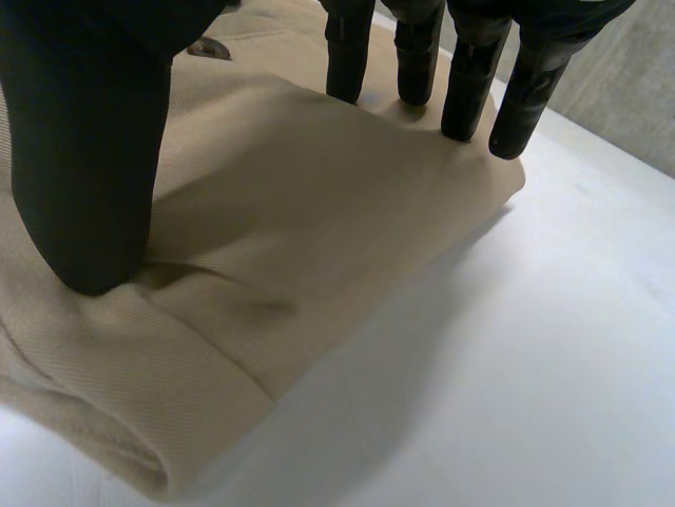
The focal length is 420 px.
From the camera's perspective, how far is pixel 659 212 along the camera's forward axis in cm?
35.3

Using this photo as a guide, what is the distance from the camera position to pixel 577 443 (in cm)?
13.2

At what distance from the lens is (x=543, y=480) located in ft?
0.394

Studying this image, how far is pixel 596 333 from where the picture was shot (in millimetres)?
176

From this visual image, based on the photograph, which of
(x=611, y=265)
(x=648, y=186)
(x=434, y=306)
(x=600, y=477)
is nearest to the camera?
(x=600, y=477)

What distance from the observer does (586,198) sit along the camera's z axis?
0.313 m

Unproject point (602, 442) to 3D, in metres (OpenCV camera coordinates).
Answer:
(0.086, 0.062, 0.132)

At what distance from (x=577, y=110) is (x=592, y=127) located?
1.15 inches

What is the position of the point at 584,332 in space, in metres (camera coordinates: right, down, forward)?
(0.106, 0.035, 0.174)

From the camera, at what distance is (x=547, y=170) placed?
0.333m

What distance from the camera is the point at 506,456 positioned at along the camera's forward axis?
12.2 cm

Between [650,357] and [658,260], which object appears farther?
[658,260]

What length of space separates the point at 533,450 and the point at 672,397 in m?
0.074

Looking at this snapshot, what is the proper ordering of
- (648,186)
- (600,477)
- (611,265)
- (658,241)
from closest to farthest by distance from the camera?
(600,477), (611,265), (658,241), (648,186)

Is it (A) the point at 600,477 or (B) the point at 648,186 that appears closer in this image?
(A) the point at 600,477

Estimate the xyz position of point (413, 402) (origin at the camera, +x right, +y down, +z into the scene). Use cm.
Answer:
(2.5, 4.7, 12.8)

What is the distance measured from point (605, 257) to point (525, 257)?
0.067 m

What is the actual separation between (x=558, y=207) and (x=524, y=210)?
0.133ft

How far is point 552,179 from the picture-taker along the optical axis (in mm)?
321

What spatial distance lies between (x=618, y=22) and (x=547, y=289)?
476mm

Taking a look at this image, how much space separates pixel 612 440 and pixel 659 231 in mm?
246

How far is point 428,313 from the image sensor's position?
0.516ft

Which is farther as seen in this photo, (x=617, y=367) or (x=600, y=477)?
(x=617, y=367)
